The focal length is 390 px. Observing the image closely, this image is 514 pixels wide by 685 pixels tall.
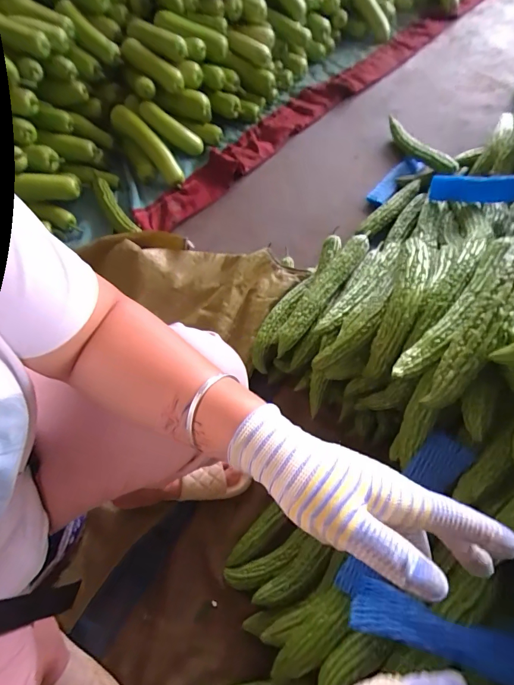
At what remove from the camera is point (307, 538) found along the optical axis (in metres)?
0.629

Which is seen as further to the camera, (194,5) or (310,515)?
(194,5)

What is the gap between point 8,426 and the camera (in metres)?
0.271

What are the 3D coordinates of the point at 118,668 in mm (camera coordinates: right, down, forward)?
(-212, 499, 595)

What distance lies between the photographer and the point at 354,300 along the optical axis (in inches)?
25.94

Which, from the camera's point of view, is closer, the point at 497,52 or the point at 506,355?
the point at 506,355

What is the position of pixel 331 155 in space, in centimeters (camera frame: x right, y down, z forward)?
(21.5, -53.9, 112.1)

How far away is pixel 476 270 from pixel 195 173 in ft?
2.801

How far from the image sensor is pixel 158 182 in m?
1.097

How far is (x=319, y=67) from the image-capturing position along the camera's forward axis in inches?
52.12

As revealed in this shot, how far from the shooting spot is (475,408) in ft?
1.596

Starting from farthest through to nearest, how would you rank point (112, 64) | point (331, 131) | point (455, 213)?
point (331, 131) > point (112, 64) > point (455, 213)

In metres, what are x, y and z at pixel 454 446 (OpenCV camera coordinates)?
(0.259, 0.136, 0.512)

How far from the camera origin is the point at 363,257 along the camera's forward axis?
79.0cm

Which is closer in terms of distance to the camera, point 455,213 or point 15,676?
point 15,676

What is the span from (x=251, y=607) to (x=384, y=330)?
472 millimetres

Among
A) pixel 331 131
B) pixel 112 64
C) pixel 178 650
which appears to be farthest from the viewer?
pixel 331 131

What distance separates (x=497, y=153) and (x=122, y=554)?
1.205 metres

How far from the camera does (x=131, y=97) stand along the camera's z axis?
1074mm

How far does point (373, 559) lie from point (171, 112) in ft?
4.019

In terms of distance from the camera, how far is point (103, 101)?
3.561ft

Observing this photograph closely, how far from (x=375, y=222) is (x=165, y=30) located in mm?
775

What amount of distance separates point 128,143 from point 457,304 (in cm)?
98.0
